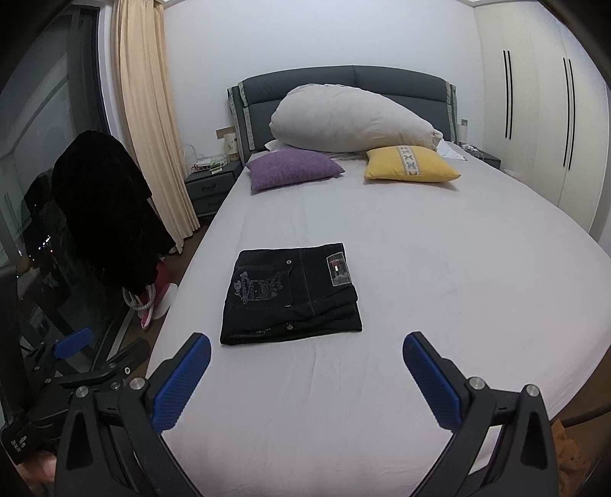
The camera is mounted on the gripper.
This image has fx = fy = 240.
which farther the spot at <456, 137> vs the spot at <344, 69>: The spot at <456, 137>
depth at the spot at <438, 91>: 152 cm
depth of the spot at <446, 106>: 159 cm
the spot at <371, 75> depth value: 150 cm
